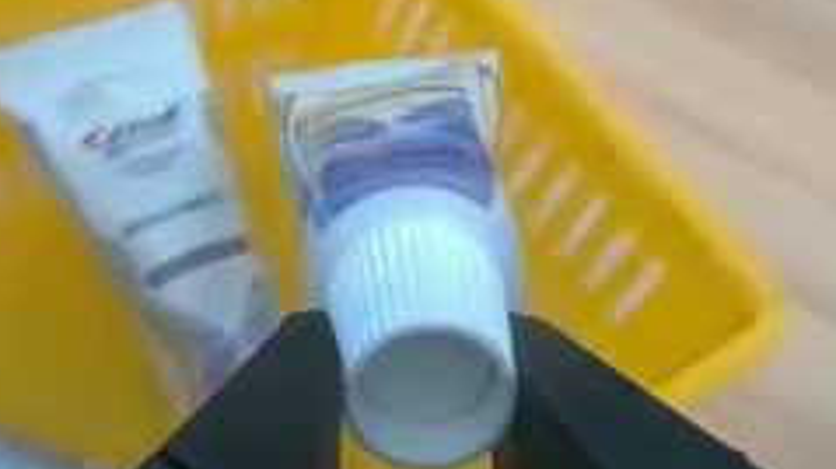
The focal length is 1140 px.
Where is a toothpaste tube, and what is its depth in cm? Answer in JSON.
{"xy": [393, 229], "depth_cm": 10.4}
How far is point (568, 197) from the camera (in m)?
0.19
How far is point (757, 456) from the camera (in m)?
0.21
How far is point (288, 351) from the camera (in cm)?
9.4
